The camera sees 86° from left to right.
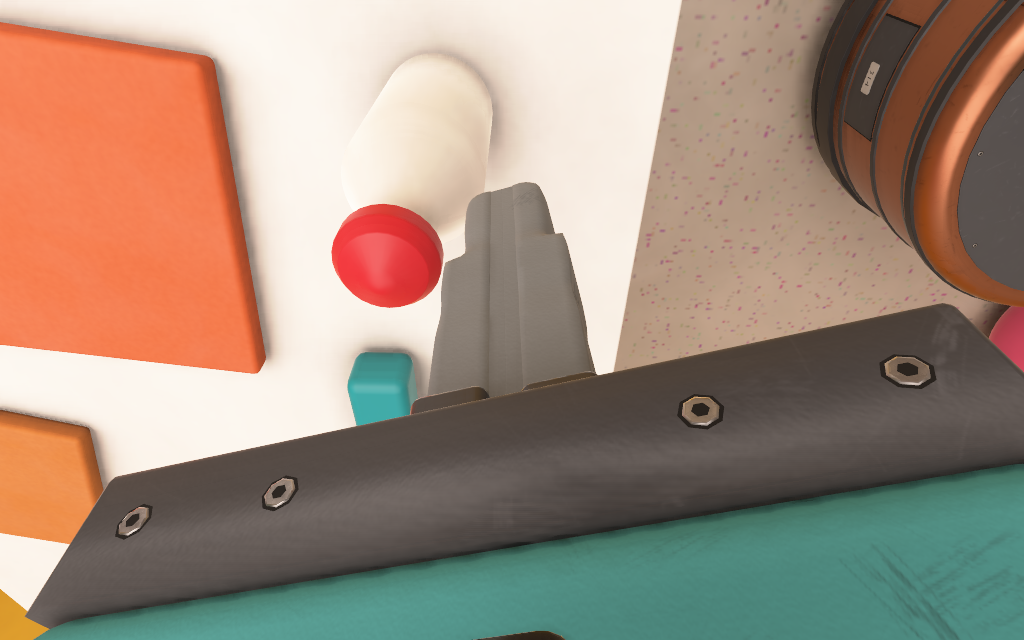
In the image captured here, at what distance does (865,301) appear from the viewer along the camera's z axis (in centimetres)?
140.4

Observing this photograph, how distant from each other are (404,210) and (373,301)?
0.037 meters

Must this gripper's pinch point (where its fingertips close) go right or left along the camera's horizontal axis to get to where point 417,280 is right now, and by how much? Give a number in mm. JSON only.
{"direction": "left", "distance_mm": 35}

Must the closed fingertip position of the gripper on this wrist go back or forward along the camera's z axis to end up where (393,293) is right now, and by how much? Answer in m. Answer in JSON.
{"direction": "forward", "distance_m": 0.054}

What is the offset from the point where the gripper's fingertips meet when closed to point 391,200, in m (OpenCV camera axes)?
(-0.048, -0.020, 0.070)

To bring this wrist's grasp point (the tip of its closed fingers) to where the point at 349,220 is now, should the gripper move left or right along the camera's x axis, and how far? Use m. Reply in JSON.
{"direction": "left", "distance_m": 0.059}

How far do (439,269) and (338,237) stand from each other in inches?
1.52

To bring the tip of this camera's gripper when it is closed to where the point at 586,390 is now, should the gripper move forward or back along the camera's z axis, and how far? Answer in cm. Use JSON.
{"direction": "back", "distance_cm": 8.4}

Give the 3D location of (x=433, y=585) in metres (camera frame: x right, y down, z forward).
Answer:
(-0.007, 0.025, 0.052)

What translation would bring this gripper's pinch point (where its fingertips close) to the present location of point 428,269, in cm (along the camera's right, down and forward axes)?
(-3.1, 0.9, 5.5)

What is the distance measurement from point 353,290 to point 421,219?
0.038m

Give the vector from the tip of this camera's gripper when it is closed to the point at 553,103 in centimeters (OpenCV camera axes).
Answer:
(2.6, -10.7, 19.0)

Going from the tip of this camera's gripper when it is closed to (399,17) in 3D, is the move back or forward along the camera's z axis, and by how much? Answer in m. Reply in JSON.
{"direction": "forward", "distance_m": 0.161}

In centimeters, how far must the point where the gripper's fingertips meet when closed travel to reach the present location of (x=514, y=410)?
9.2

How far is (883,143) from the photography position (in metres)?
0.824

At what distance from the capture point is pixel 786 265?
1.338m

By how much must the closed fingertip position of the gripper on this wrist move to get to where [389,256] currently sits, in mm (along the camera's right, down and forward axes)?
(-44, 5, 46)

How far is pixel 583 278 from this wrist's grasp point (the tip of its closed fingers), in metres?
0.278

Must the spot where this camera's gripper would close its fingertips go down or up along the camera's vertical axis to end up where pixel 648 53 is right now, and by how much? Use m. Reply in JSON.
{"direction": "up", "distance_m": 0.129}

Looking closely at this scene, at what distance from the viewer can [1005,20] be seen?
0.636 m
